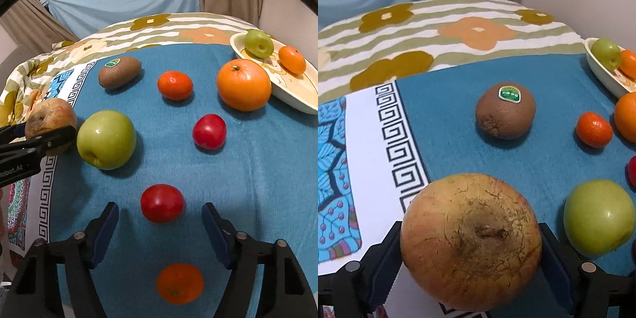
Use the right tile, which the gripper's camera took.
Ignore everything else; how wide is the kiwi located at (506,110)? 48 millimeters
In the actual world, the kiwi located at (506,110) is how far from the russet apple located at (471,241)? 110 millimeters
The small orange located at (632,62) is how far from the teal tablecloth located at (446,123)? 331 millimeters
the depth at the teal tablecloth located at (446,123)? 189 millimeters
